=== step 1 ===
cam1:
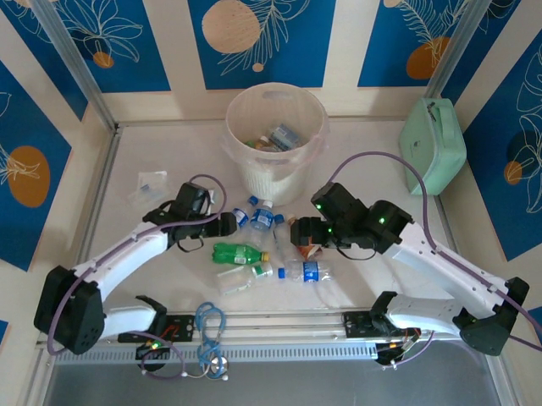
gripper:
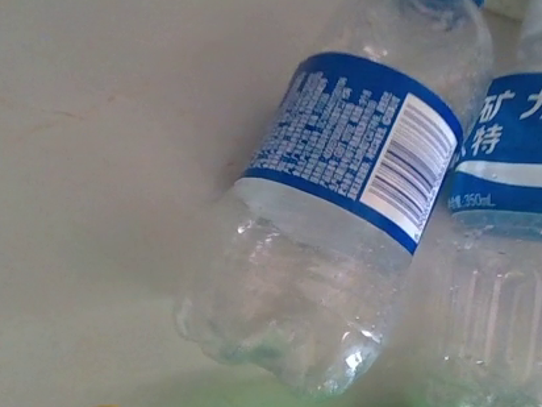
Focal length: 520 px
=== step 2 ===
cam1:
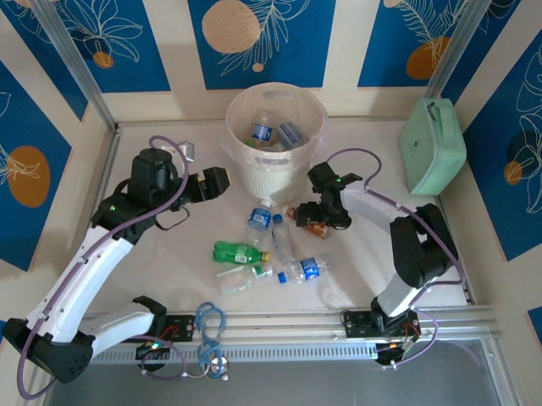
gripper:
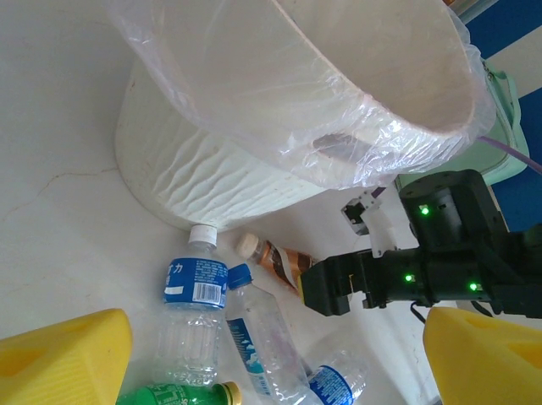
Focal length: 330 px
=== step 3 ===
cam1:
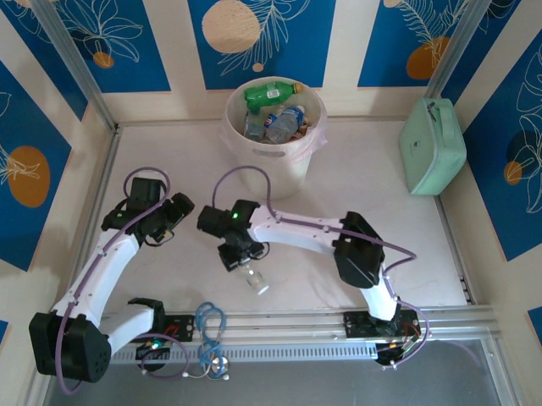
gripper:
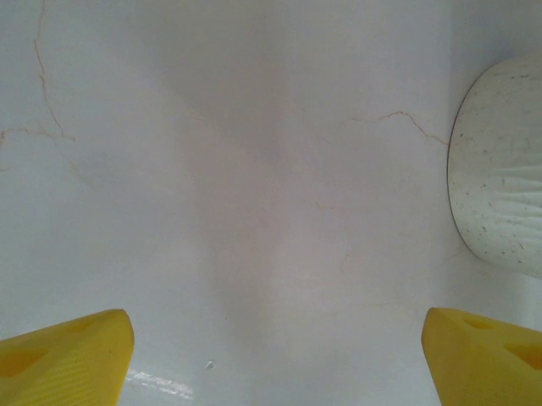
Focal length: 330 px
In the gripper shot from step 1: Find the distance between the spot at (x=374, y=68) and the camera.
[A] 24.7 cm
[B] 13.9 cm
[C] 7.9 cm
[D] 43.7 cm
[B]
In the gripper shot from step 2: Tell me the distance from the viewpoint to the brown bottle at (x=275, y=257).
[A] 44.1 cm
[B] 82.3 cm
[A]
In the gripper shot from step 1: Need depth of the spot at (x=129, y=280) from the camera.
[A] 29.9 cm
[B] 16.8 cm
[B]
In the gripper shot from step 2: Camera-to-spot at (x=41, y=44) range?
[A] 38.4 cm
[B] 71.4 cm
[A]
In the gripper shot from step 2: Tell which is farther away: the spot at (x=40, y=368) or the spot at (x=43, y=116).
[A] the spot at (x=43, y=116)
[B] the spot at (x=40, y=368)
[A]
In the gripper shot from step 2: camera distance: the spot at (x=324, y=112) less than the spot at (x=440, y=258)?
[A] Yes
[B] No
[A]
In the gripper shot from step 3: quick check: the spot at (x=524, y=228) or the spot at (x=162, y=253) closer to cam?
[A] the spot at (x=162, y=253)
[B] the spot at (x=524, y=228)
[A]
